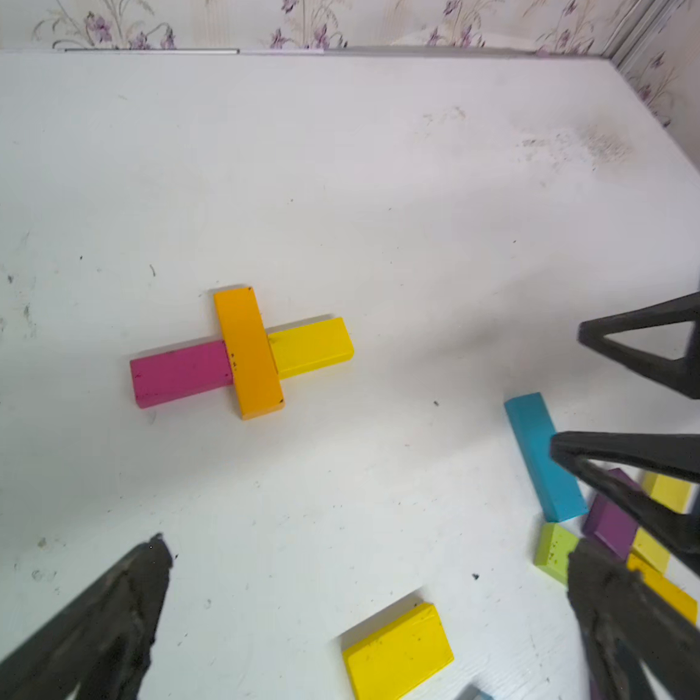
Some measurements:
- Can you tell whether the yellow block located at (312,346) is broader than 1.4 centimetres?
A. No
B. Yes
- B
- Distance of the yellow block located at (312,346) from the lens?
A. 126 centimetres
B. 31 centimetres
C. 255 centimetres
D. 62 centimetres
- B
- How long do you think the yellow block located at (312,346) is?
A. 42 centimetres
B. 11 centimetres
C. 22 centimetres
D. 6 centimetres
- D
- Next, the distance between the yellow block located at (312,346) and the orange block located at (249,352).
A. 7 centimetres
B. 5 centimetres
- B
